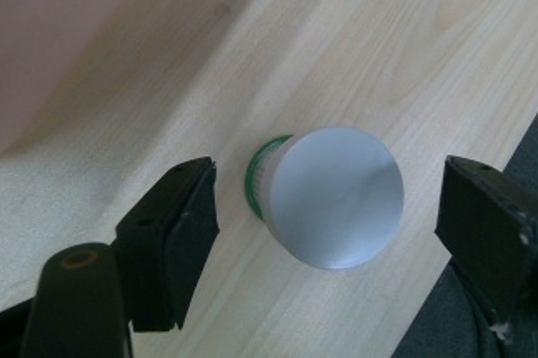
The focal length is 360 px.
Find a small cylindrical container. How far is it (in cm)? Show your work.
Pixel: (332, 197)
Opposite edges: (314, 131), (339, 269)
Span in pixels = √((339 - 314)² + (269 - 131)²) = 140 px
Actual span ≈ 3.9 cm
Depth = focal length × actual span / span in pixels = 360 × 3.9 / 140 = 10.0 cm
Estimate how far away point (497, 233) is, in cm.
7.6
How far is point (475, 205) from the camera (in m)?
0.08
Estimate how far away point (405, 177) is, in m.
0.17
